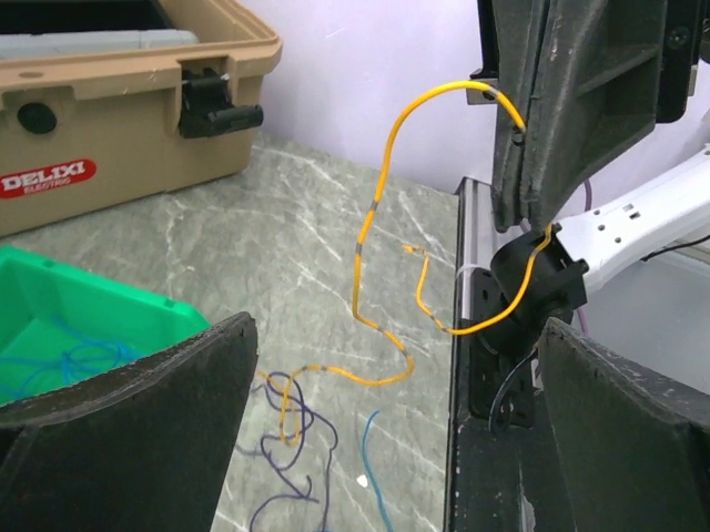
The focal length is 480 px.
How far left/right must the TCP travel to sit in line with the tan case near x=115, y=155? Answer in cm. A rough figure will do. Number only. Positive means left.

27

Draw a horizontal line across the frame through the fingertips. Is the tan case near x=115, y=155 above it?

yes

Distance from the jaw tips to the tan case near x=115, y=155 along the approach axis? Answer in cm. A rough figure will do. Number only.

27

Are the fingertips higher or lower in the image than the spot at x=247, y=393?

higher

